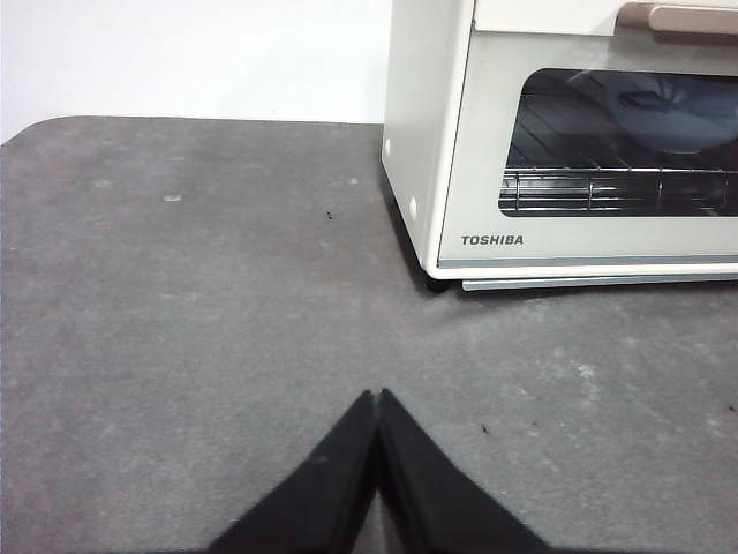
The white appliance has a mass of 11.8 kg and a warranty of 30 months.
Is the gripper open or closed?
The gripper is closed.
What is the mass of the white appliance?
The white appliance has a mass of 11.8 kg.
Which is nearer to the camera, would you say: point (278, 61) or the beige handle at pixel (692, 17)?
The beige handle at pixel (692, 17).
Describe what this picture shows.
A white Toshiba toaster oven sits on a dark grey surface against a white background, with the dark tips of a gripper at the bottom edge.
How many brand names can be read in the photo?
Just one
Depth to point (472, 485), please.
7.6 cm.
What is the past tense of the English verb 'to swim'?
The past tense of 'to swim' is 'swam'.
